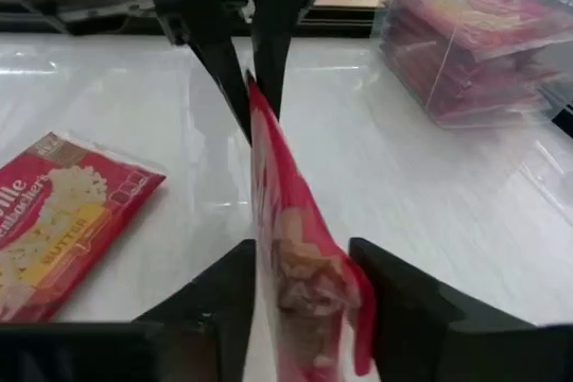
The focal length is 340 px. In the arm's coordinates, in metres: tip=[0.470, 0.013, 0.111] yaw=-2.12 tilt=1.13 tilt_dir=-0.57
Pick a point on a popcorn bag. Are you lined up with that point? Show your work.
Popcorn bag: at (22, 235)
Going straight down, the gripper lands at: (277, 363)
Offset right in the image ≈ -0.156 m
Offset up in the image ≈ 0.062 m
Image right, in the arm's axes = (cos(yaw), sin(yaw)) = (cos(-2.12), sin(-2.12)) = (-0.522, -0.853)
Image up, in the arm's axes = (-sin(yaw), cos(yaw)) = (0.853, -0.522)
Move = offset right × image right + offset up × image up = -0.156 × (-0.522, -0.853) + 0.062 × (0.853, -0.522) = (0.134, 0.101) m
New position = tip + move = (0.470, 0.013) + (0.134, 0.101) = (0.604, 0.114) m
Distance to move = √(0.134² + 0.101²) = 0.168 m
Lined up (within 0.02 m)? 0.168 ≥ 0.02, so no
